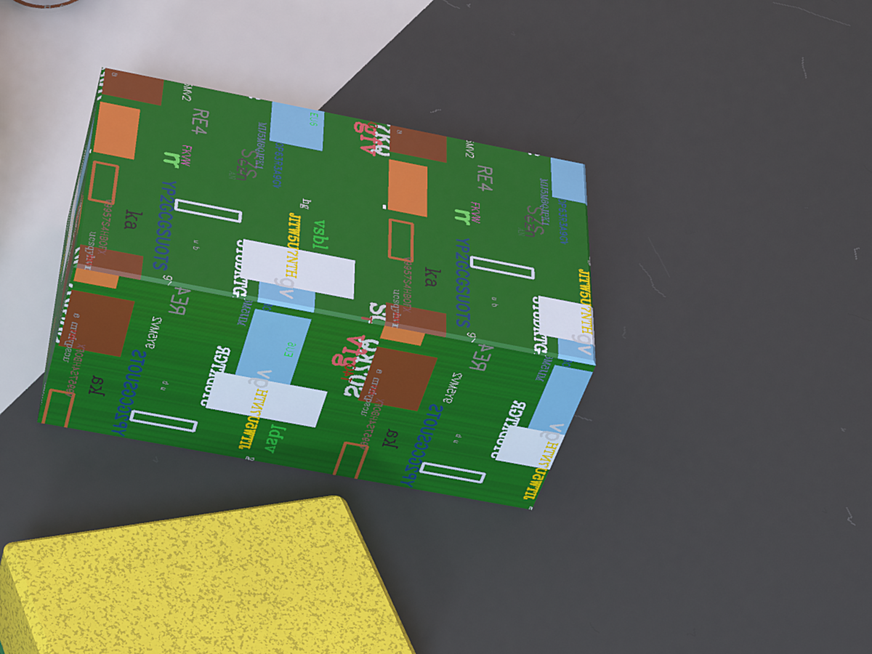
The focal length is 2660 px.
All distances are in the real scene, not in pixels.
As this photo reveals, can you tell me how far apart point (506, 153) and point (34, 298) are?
13.4 cm

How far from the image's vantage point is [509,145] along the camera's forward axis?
0.817 m

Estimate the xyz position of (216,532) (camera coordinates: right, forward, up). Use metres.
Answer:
(-0.053, 0.638, -0.049)

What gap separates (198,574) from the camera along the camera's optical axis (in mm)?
628

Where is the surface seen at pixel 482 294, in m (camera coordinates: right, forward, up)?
(0.012, 0.679, 0.008)

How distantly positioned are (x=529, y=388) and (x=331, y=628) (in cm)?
9.0

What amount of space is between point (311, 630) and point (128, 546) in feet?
0.156

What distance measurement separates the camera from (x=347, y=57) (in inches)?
32.51

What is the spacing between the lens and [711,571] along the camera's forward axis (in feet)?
2.350

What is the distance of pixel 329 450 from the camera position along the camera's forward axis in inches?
27.43

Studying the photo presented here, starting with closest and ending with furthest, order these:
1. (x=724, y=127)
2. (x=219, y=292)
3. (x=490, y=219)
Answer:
(x=219, y=292) → (x=490, y=219) → (x=724, y=127)

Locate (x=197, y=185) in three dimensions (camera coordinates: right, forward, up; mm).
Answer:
(-61, 680, 36)

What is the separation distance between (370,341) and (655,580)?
107mm

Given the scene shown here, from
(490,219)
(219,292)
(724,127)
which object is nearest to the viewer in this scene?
(219,292)

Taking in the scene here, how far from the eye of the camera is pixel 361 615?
2.074ft

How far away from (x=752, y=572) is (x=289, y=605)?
15.1 cm

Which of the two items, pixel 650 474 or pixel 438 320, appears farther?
pixel 650 474

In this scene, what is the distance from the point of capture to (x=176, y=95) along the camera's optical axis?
70.2 centimetres

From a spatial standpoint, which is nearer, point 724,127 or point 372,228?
point 372,228

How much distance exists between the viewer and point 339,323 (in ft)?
2.176

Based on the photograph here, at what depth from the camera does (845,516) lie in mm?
744

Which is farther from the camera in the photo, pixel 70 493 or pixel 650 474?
pixel 650 474

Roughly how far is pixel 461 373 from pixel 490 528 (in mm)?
52
